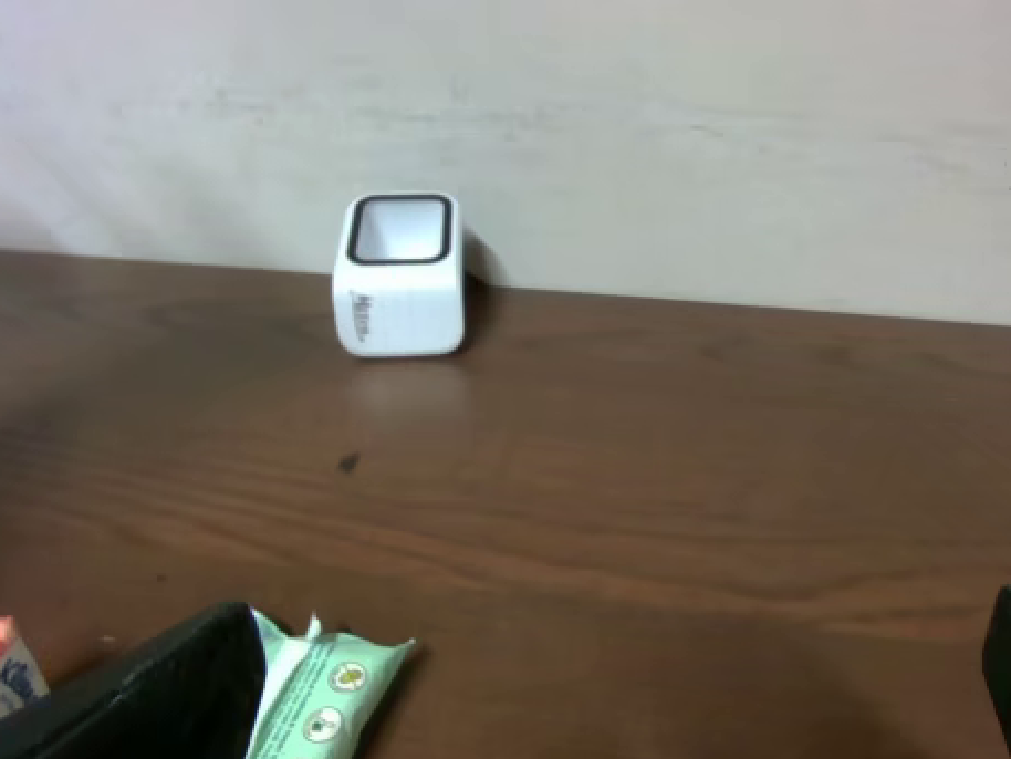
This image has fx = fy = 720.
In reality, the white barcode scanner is 8.6 cm wide.
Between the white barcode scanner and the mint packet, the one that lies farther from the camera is the white barcode scanner.
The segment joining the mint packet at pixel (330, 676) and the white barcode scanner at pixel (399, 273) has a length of 29.9 cm.
